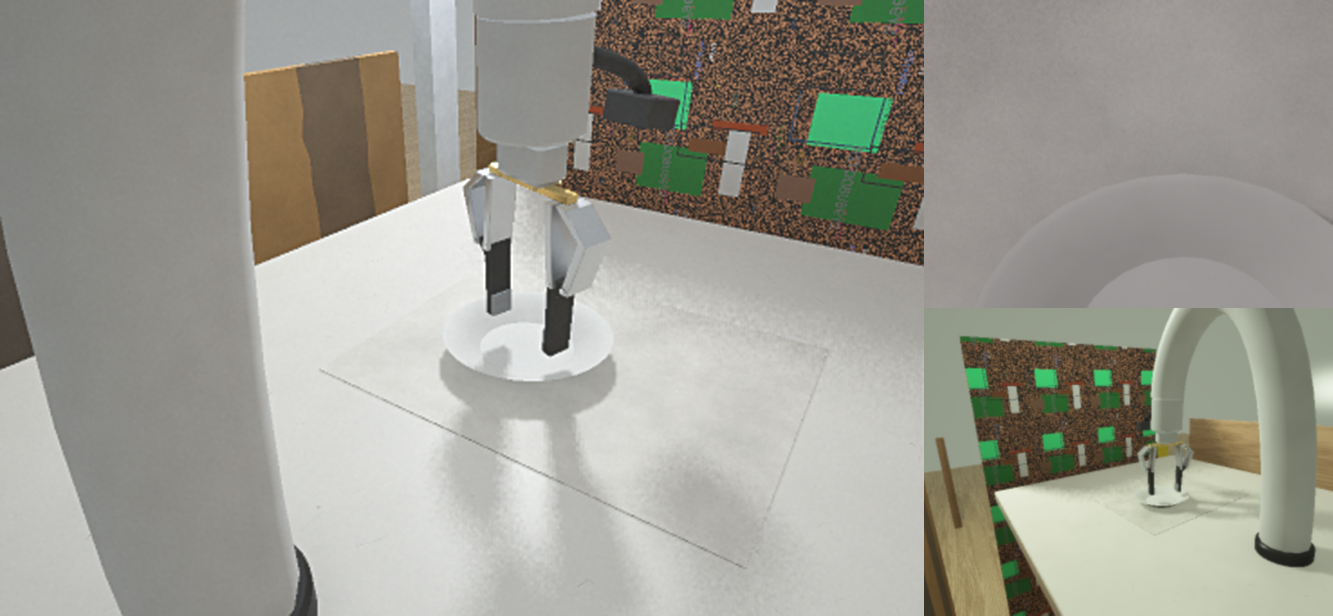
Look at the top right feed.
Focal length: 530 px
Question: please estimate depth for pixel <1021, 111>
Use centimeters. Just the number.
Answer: 17.8

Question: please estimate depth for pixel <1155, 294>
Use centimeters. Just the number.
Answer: 17.9

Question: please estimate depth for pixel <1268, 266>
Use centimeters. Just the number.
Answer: 16.9

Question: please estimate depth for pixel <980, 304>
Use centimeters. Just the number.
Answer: 17.1

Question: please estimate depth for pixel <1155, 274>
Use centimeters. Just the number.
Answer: 17.8

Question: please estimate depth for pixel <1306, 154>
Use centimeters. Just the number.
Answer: 16.9

